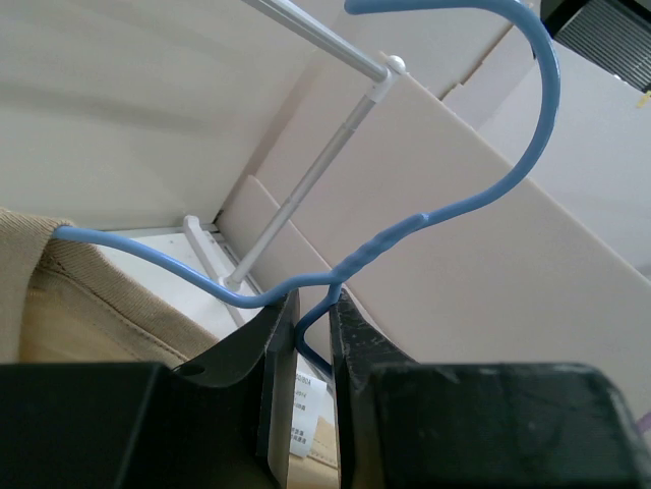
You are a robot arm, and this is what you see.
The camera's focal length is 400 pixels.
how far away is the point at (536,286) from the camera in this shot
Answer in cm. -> About 63.4 centimetres from the camera.
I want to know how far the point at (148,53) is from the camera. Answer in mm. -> Approximately 526 millimetres.
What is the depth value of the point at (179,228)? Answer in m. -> 0.836 metres.
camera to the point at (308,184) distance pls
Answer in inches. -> Around 25.1 inches.
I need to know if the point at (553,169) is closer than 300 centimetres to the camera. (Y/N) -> Y
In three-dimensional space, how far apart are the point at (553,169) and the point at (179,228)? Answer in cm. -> It comes to 157.6 centimetres.
